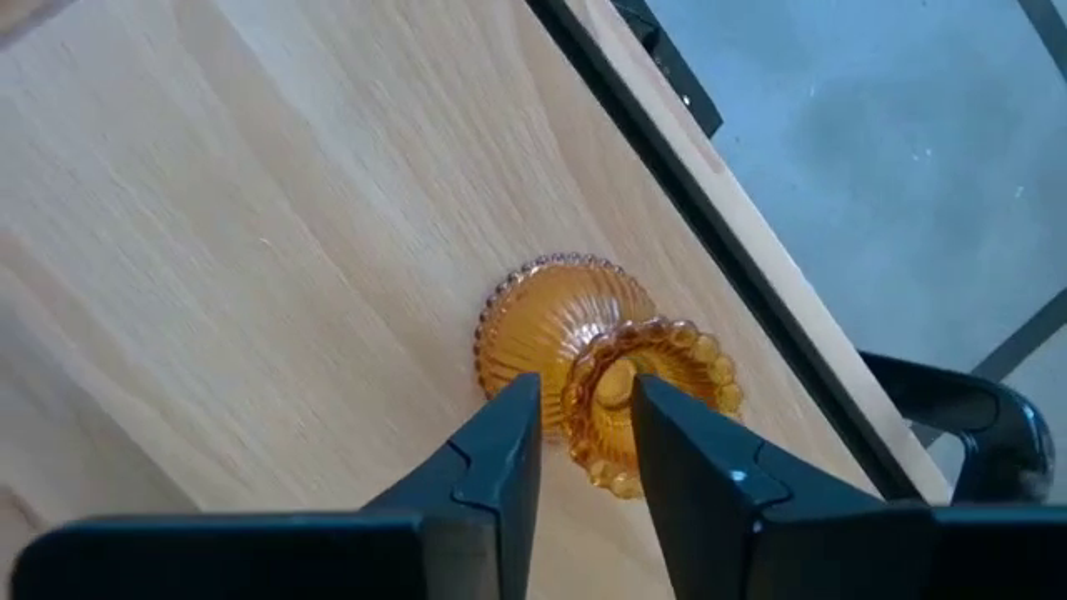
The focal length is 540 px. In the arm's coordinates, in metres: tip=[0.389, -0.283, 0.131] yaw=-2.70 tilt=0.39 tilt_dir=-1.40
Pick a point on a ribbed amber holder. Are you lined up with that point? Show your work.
Ribbed amber holder: pixel (572, 327)
Where the gripper would land: (573, 375)
Gap right in the picture ≈ 0.003 m
Gap up in the picture ≈ 0.012 m
Picture right, in the arm's axes = (cos(yaw), sin(yaw)) = (cos(-2.70), sin(-2.70)) = (-0.904, -0.427)
Picture up, in the arm's axes = (-sin(yaw), cos(yaw)) = (0.427, -0.904)
Move = gap right × picture right + gap up × picture up = 0.003 × (-0.904, -0.427) + 0.012 × (0.427, -0.904) = (0.002, -0.012) m
New position = tip + move = (0.389, -0.283) + (0.002, -0.012) = (0.391, -0.295) m
Distance to move = √(0.002² + (-0.012)²) = 0.012 m
Lined up (within 0.02 m)? 0.012 < 0.02, so yes
